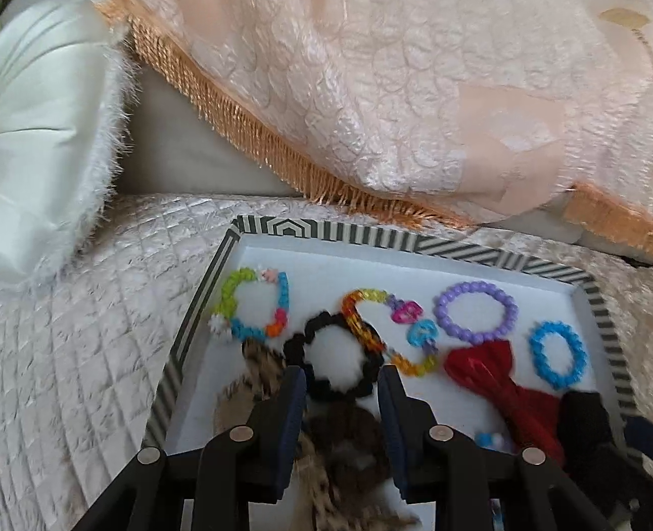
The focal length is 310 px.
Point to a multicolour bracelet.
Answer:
(252, 310)

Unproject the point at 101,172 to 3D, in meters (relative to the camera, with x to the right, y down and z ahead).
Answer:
(-0.204, -0.090, 0.219)

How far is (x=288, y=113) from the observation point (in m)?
0.240

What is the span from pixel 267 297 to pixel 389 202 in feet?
0.548

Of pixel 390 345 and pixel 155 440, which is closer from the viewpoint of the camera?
pixel 155 440

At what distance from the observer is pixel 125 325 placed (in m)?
0.218

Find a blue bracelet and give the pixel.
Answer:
(558, 355)

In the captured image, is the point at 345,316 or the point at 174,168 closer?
the point at 345,316

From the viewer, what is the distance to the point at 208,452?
0.213 feet

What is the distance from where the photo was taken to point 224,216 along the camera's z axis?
1.073ft

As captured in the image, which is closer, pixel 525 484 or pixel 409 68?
pixel 525 484

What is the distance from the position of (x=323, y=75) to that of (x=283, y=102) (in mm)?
53

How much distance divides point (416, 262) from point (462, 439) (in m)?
0.190

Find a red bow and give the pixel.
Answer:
[500,375]

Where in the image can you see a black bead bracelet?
(333, 355)

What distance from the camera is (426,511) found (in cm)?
13.0

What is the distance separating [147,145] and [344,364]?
1.147 feet

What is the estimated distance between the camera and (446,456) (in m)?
0.062

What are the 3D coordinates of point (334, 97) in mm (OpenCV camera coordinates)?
(4, -124, 206)

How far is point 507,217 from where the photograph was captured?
27.5cm

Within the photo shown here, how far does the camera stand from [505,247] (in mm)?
286

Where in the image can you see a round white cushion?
(25, 158)

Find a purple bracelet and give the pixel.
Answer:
(474, 312)
